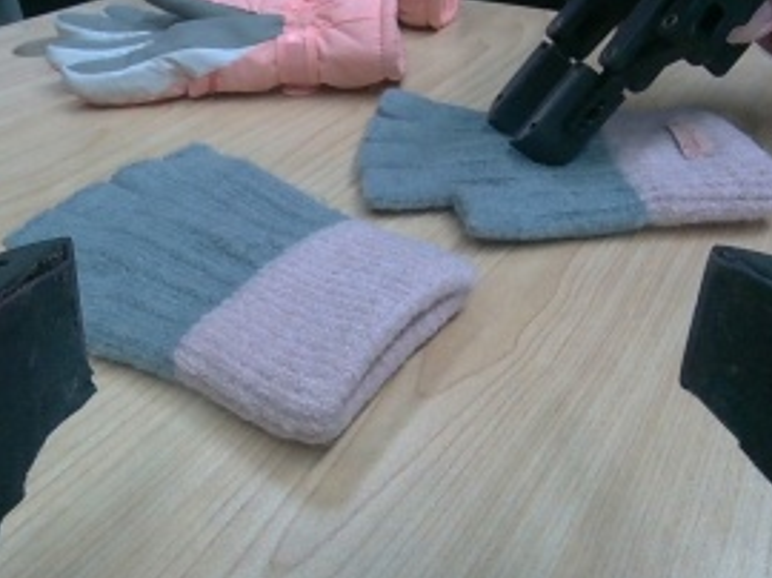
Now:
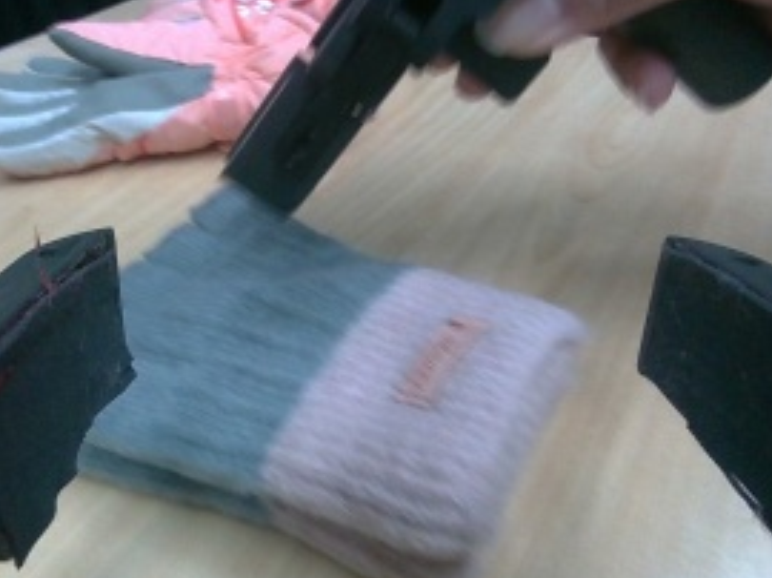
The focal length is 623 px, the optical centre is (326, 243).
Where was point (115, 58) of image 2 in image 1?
[191, 2]
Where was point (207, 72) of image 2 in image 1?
[278, 19]
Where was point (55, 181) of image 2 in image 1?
[128, 110]
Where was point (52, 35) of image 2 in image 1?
out of view
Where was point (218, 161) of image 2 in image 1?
[282, 102]
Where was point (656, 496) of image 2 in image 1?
hidden
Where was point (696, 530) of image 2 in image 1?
hidden
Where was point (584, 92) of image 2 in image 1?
hidden
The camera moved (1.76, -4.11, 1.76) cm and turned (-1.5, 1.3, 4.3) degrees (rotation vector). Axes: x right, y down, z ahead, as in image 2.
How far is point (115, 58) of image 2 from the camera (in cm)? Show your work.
Match in image 1: (191, 2)
Lens distortion: small
With the camera's turn undone = (191, 2) rotated by (1.5, -1.3, -4.3) degrees = (156, -7)
Disparity in y = -7 - 58 = -65 px
Pixels from centre = -7 - 243 = -250 px
Depth = (focal length × move down - pixels from centre × move ahead) / disparity = (623 × (-4.11) - (-250) × 1.76) / (-65) = (-2560.53 - (-440)) / (-65) = -2120.53 / (-65) = 32.6 cm
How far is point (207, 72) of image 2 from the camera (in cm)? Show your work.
Match in image 1: (278, 19)
Lens distortion: small
With the camera's turn undone = (278, 19) rotated by (1.5, -1.3, -4.3) degrees = (246, 5)
Disparity in y = 5 - 72 = -67 px
Pixels from centre = 5 - 243 = -238 px
Depth = (focal length × move down - pixels from centre × move ahead) / disparity = (623 × (-4.11) - (-238) × 1.76) / (-67) = (-2560.53 - (-418.88)) / (-67) = -2141.65 / (-67) = 32.0 cm
